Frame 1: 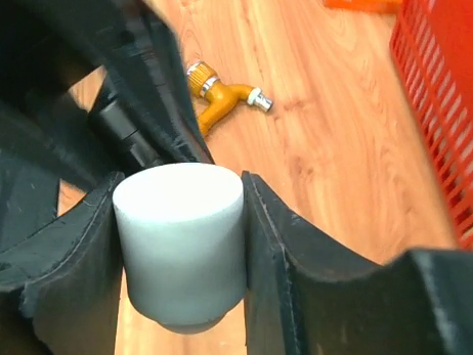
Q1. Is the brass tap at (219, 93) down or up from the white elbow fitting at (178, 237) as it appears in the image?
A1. up

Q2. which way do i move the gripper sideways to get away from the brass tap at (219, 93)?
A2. left

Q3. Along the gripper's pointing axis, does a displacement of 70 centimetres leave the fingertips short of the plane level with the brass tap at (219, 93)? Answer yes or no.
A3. no

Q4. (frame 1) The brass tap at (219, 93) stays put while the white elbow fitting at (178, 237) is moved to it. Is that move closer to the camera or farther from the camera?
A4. farther

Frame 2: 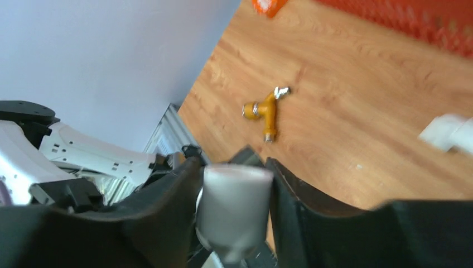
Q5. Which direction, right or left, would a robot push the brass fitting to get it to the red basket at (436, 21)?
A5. right

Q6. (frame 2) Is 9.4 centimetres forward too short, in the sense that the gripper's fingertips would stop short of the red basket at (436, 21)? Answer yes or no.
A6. yes

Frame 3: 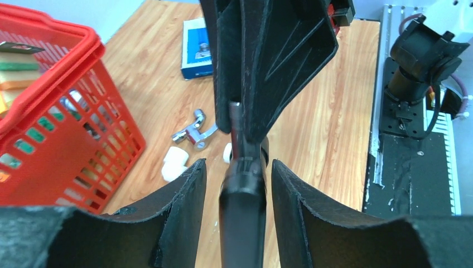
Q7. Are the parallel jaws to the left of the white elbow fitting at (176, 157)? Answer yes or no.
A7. no

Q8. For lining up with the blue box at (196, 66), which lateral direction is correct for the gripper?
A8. left

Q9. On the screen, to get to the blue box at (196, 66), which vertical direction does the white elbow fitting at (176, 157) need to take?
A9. up

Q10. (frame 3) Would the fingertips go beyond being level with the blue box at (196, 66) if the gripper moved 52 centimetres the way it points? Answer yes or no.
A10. yes

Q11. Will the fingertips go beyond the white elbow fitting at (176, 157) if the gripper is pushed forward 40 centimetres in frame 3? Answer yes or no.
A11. yes

